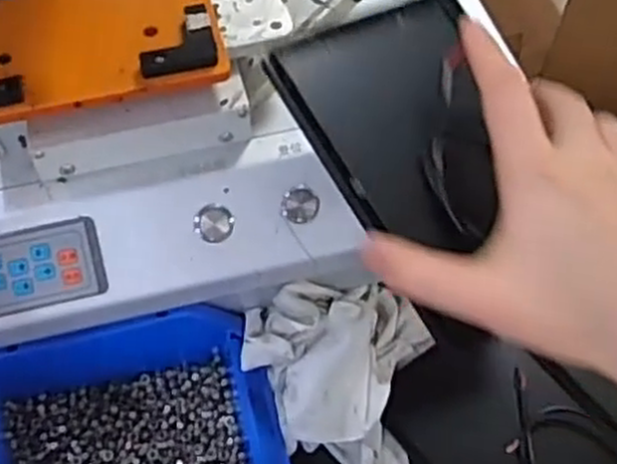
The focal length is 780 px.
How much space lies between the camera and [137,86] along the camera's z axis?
40.2 cm

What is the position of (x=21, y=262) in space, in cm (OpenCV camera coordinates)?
(-15.5, 1.6, 41.6)

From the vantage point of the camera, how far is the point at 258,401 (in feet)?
1.581

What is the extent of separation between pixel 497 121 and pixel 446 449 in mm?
253

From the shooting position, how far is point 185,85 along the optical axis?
16.10 inches

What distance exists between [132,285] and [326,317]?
0.415ft

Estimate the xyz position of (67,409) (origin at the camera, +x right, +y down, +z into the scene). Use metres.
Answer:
(-0.155, 0.114, 0.501)

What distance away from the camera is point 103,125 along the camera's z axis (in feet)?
1.333

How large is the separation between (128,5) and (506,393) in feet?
1.110

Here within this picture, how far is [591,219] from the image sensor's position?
29.5 cm

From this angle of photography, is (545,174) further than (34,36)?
No

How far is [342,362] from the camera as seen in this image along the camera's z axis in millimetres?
478

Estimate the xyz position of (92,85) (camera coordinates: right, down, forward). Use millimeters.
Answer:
(-113, -77, 400)

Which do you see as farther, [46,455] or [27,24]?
[46,455]

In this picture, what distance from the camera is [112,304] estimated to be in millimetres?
431

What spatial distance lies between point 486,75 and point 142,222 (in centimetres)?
20.1

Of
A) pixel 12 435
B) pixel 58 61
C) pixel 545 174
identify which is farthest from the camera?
pixel 12 435

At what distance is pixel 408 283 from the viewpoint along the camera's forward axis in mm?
318

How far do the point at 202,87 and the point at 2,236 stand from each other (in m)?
0.134

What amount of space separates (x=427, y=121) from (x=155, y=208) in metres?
0.158

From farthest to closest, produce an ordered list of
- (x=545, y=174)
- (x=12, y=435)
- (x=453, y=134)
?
(x=12, y=435) > (x=453, y=134) > (x=545, y=174)

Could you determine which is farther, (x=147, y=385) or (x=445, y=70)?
(x=147, y=385)

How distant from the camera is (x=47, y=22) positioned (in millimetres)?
426
